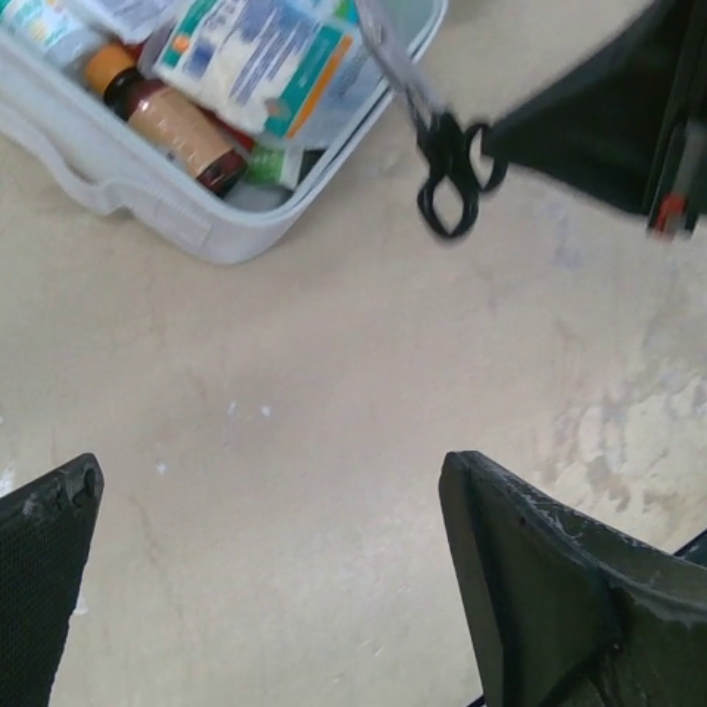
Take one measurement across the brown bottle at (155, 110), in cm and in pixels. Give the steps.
Physical size ~ 10.2 cm
Edges: (91, 58), (239, 177)
Size in the image = sqrt((239 - 91)**2 + (177 - 58)**2) = 190 px
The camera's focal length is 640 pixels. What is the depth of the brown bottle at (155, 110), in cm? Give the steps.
Distance from the camera = focal length * physical size / size in the image = 640 * 10.2 / 190 = 34.4 cm
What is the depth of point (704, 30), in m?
0.194
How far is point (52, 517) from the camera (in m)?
0.120
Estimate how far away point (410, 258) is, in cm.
44.5
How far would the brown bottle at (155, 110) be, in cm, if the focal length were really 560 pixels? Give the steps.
Distance from the camera = focal length * physical size / size in the image = 560 * 10.2 / 190 = 30.1 cm
